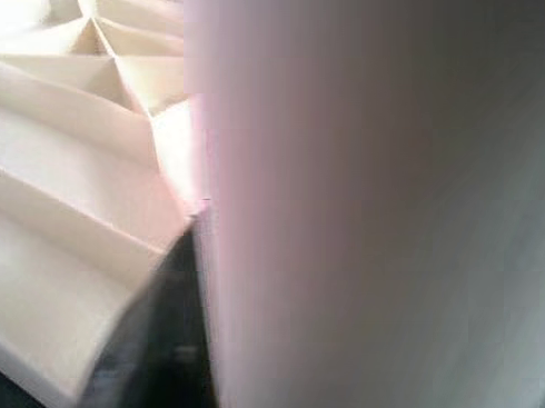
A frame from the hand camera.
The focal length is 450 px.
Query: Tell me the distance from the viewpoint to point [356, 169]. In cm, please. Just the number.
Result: 4.6
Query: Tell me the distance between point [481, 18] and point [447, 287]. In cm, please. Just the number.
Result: 2.9
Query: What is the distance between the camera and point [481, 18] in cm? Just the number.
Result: 3.7
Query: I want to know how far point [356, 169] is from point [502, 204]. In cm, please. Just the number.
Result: 1.6
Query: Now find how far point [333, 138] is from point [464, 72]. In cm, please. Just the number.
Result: 1.4
